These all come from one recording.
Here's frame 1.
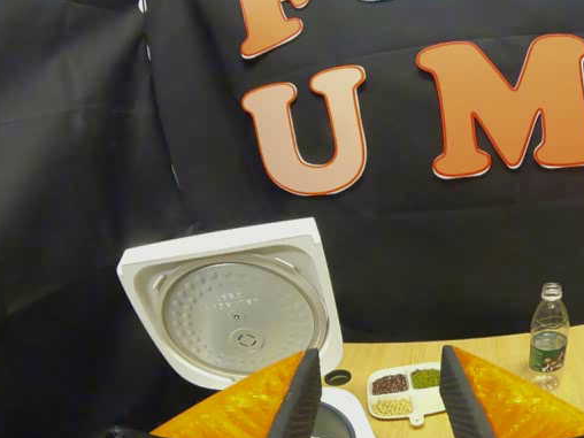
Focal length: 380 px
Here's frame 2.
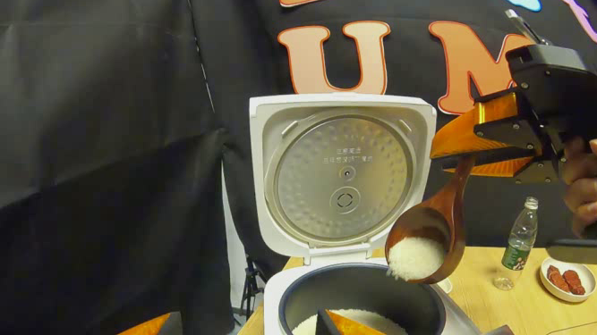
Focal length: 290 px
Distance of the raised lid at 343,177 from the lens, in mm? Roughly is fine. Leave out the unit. 384
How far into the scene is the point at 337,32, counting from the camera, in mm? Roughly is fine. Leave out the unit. 794
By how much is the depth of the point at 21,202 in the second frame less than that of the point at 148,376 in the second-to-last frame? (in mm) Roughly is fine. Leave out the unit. 528
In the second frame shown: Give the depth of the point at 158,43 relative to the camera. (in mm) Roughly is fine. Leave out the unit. 713
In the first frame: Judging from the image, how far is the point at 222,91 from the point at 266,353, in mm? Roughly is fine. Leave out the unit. 834
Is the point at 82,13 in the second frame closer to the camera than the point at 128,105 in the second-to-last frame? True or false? true
